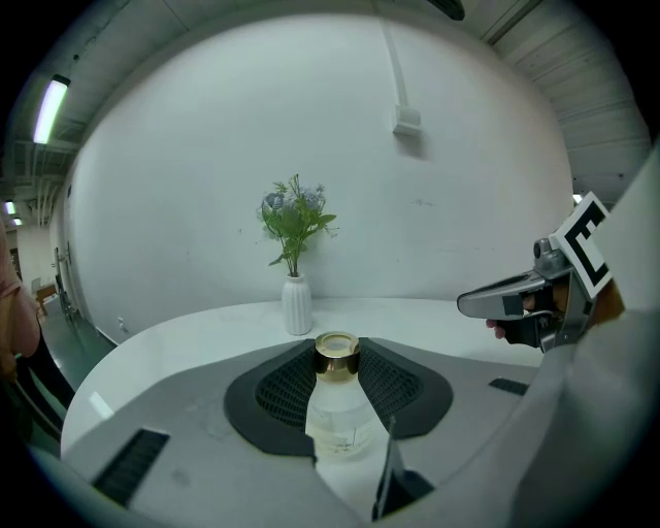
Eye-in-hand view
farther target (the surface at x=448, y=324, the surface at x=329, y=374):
The surface at x=448, y=324.
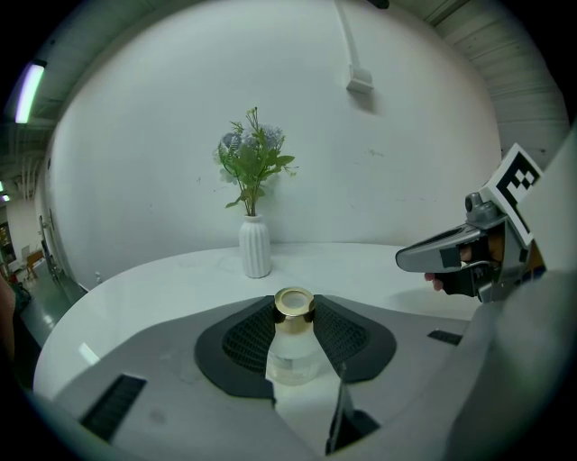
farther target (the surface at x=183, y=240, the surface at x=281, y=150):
The surface at x=183, y=240.
